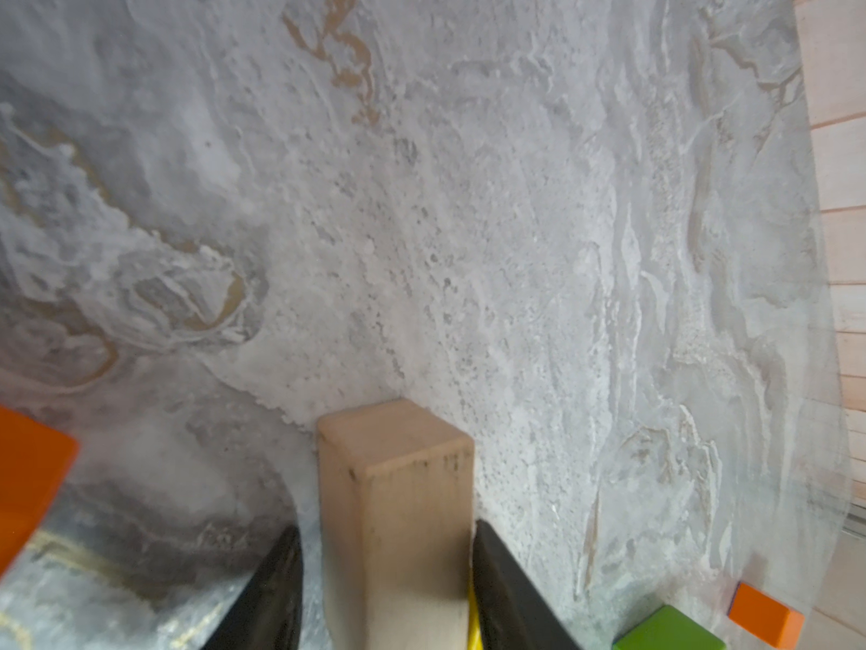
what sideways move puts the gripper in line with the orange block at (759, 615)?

Right: 28.1 centimetres

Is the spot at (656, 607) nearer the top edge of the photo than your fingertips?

No

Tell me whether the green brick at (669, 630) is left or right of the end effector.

Right

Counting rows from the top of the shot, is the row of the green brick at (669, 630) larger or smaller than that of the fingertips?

Larger

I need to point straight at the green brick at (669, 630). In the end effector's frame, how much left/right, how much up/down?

Right: 16.0 centimetres / down: 14.5 centimetres

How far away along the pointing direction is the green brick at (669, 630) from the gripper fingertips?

Around 4.9 centimetres

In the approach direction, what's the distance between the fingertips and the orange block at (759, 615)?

Around 9.1 centimetres

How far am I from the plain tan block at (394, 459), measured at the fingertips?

Around 3.3 centimetres

